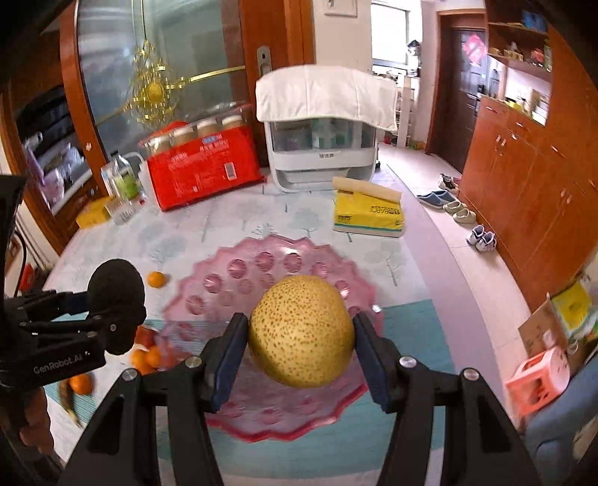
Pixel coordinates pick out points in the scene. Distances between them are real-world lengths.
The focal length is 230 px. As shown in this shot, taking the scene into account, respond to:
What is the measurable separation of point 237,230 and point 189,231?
122 millimetres

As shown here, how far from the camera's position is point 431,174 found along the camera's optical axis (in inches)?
83.46

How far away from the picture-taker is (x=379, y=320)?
0.780 feet

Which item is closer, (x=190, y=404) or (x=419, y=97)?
(x=190, y=404)

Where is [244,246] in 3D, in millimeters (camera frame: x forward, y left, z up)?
(338, 83, 16)

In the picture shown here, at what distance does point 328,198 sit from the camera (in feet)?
1.71

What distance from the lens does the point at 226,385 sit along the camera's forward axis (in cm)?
7.3

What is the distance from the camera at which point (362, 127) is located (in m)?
0.43

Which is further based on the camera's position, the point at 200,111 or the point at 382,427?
the point at 200,111

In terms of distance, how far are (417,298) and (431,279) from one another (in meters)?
0.05

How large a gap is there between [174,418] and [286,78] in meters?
0.51

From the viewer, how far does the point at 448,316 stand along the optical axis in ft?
0.98

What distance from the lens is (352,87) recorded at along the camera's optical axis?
1.172 feet

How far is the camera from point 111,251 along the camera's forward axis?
45.5 cm

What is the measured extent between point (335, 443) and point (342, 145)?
53.0 centimetres

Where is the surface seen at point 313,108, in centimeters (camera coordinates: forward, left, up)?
(36.8, -2.7, 28.2)

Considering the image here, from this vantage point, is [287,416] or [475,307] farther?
[475,307]

